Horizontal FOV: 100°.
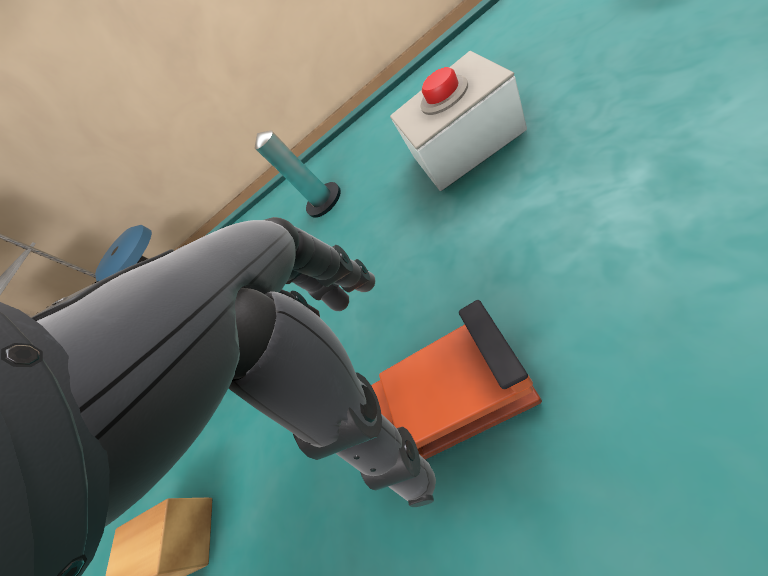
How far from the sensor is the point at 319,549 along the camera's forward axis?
25.1 cm

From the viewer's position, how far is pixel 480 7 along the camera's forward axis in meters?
0.502

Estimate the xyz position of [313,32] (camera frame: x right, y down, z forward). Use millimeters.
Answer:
(-435, -1576, 1969)

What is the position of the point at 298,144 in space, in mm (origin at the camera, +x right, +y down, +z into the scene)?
(-640, -1073, 2388)

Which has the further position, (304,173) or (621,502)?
(304,173)

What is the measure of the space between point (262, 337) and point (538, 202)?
289 millimetres

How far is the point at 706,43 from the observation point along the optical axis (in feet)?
0.916

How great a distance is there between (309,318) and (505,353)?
12.8cm

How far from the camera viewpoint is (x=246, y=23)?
6.083ft

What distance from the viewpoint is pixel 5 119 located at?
6.091ft

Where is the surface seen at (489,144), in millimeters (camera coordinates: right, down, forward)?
(113, -153, 341)

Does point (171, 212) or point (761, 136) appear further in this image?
point (171, 212)

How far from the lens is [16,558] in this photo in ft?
0.113

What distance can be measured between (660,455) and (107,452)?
24.4cm

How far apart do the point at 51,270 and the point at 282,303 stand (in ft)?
11.922

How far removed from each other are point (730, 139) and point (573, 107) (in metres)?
0.132

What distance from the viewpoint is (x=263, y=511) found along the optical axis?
0.294 m

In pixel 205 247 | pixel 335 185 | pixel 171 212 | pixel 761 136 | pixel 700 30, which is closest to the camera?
pixel 205 247

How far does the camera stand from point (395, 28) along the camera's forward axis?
6.794ft

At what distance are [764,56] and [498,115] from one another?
19.5cm

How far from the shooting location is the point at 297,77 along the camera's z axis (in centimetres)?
211.1

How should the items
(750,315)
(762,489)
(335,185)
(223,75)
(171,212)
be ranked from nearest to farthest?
(762,489), (750,315), (335,185), (223,75), (171,212)
